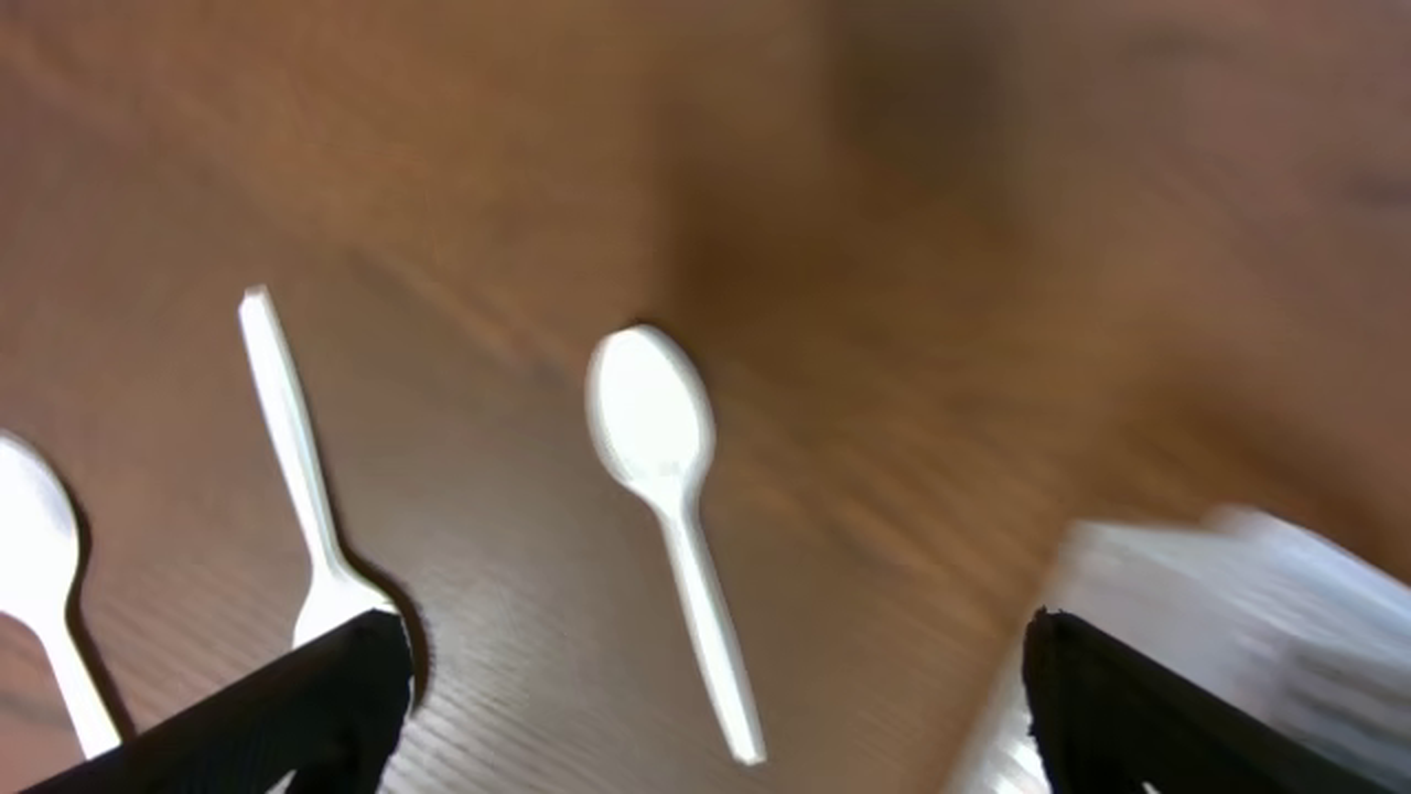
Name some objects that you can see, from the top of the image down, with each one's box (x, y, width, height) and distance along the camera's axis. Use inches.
1. white plastic spoon: [238, 287, 159, 361]; 10.0 in
2. white plastic spoon: [586, 326, 179, 439]; 10.5 in
3. white plastic spoon: [0, 432, 121, 327]; 9.6 in

